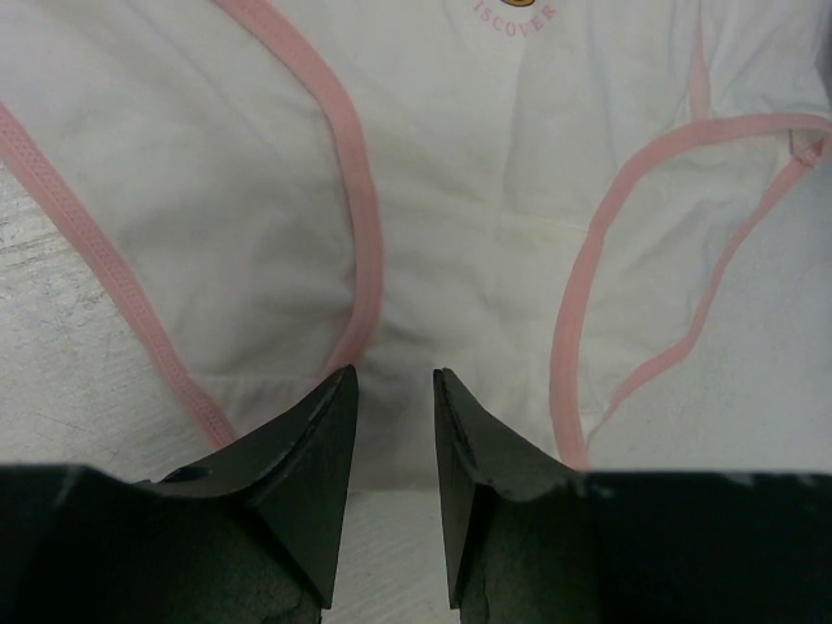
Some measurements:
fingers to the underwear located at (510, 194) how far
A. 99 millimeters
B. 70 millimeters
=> B.
